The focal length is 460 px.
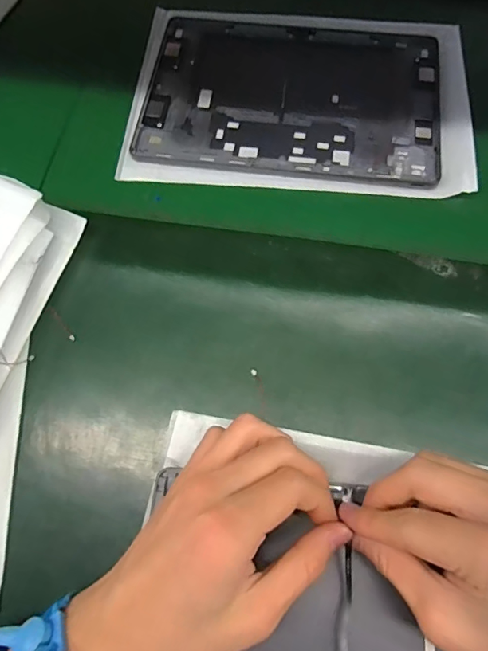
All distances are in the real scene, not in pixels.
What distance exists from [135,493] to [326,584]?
127mm

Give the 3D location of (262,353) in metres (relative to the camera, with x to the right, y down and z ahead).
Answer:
(0.013, 0.019, 0.316)

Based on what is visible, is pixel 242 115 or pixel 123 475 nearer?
pixel 123 475

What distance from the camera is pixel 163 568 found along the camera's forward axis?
0.218 m

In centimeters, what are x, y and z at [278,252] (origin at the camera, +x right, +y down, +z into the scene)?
(2.6, -5.4, 33.5)

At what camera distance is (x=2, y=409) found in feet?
1.037

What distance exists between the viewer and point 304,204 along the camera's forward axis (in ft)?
1.165

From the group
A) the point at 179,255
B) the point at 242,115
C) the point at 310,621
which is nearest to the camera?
the point at 310,621

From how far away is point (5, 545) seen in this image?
296mm

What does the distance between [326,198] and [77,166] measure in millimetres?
206

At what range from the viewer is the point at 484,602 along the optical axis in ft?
0.632

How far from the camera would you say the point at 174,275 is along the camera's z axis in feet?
1.100

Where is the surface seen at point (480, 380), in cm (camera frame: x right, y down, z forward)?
(15.8, 3.6, 29.8)

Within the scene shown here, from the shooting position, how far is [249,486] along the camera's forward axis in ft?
0.754

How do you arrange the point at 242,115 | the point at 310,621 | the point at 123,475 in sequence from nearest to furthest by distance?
1. the point at 310,621
2. the point at 123,475
3. the point at 242,115

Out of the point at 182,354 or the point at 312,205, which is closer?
the point at 182,354

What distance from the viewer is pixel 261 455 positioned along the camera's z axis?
24.6 centimetres

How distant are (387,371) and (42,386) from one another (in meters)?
0.233

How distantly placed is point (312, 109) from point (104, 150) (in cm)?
18.1

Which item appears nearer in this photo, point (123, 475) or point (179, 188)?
point (123, 475)

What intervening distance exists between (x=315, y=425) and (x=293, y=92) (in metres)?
0.287

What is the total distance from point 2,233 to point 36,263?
2.8 centimetres

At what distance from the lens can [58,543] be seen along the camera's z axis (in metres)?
0.295
